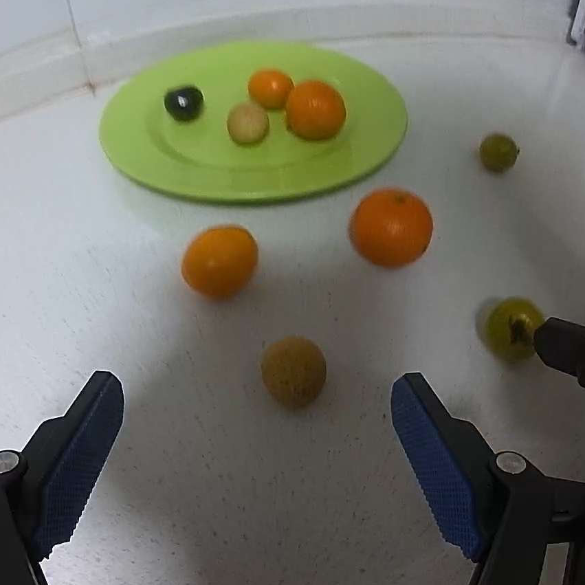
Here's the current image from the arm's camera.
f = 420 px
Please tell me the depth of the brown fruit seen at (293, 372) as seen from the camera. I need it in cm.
Around 15.4 centimetres.
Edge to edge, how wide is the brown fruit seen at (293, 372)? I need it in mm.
Something like 26 millimetres.
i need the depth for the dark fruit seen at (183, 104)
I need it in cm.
28.0 centimetres from the camera.
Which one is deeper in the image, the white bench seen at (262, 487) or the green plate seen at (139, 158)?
The green plate sits farther back.
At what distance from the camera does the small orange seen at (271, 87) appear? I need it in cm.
Its depth is about 28.3 centimetres.
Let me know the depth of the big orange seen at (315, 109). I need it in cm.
24.9 centimetres, roughly.
